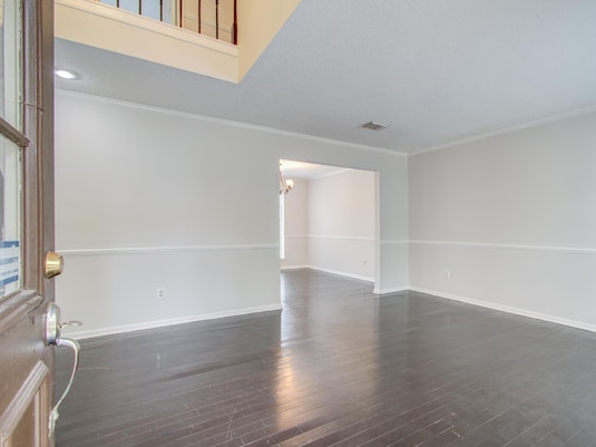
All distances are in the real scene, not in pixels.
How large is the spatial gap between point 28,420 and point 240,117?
148 inches

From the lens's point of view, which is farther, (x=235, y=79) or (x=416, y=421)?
(x=235, y=79)

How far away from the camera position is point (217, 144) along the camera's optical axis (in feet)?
13.3

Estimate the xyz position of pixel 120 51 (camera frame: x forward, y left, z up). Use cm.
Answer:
(256, 135, 131)

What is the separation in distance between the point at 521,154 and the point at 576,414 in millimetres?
3208

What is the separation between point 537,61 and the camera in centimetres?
249

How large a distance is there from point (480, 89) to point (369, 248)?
4152 mm

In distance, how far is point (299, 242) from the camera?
8708 millimetres

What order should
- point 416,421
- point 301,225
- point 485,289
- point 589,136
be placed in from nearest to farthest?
1. point 416,421
2. point 589,136
3. point 485,289
4. point 301,225

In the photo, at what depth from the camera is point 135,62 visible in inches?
106

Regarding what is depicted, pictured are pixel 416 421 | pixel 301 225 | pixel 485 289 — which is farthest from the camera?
pixel 301 225

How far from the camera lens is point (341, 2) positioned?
1925mm

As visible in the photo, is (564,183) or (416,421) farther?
(564,183)

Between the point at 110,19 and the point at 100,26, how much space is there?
91 millimetres

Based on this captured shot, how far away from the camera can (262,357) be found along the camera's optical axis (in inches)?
113

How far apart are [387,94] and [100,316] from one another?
12.1 ft

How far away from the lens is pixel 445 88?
118 inches

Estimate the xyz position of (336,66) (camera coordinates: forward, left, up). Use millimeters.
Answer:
(2641, -323, 1282)

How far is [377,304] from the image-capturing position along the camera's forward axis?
4.64 metres

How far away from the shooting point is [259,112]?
148 inches

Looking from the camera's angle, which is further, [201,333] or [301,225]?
[301,225]

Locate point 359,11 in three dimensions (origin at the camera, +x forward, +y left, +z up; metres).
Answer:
(1.99, -0.38, 1.30)

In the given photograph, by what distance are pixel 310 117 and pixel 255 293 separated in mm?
2344
